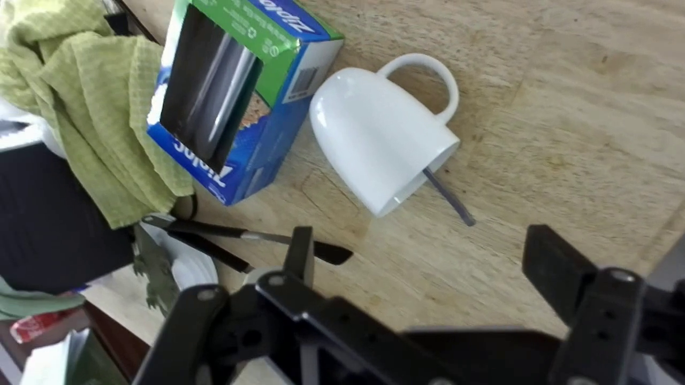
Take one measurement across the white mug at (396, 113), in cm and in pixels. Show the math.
Real size ≈ 12.7 cm
Endpoints: (333, 166), (449, 71)
Size in the image = √((449 - 333)² + (166 - 71)²) = 150 px
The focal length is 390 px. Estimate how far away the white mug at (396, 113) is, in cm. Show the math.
Distance from the camera = focal length · real size / size in the image = 390 · 12.7 / 150 = 33.0 cm
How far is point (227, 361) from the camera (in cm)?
10.3
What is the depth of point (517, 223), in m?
0.36
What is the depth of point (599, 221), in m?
0.33
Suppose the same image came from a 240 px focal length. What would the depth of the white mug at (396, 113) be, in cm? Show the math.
Distance from the camera = focal length · real size / size in the image = 240 · 12.7 / 150 = 20.3 cm
